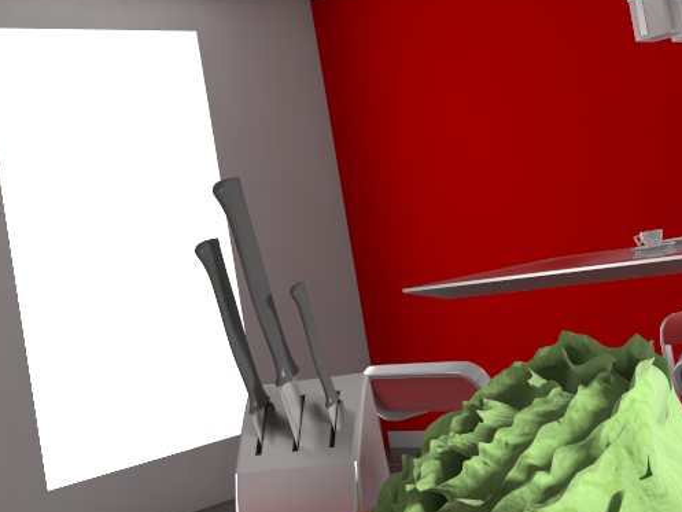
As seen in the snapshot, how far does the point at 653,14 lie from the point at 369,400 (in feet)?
8.73

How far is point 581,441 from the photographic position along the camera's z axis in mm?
612

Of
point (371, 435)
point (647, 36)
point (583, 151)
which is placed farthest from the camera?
point (583, 151)

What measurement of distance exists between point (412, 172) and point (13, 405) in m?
2.50

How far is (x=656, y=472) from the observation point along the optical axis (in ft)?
1.94

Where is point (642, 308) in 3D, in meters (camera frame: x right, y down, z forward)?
(1.40, 0.24, 5.77)

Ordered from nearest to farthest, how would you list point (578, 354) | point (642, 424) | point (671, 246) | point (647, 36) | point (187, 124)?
point (642, 424) < point (578, 354) < point (647, 36) < point (671, 246) < point (187, 124)

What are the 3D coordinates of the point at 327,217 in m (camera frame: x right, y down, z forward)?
(-0.08, -0.22, 6.87)

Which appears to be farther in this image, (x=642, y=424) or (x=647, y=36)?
(x=647, y=36)

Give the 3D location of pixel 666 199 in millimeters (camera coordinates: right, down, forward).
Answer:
(1473, -258, 5616)

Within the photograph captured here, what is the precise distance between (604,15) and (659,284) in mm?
1271

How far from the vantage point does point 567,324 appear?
6055 millimetres

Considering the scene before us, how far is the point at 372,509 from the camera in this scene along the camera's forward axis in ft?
2.36

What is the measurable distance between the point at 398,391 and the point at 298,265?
3.71 m

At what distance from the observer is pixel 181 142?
6.50 meters

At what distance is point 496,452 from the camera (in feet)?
2.06

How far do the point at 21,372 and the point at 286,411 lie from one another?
474 cm

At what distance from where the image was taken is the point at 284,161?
668 centimetres

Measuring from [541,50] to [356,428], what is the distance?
5335mm

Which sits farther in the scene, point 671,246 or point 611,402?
point 671,246

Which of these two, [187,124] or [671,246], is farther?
[187,124]

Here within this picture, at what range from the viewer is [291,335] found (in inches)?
259

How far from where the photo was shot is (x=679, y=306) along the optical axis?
5.63 meters
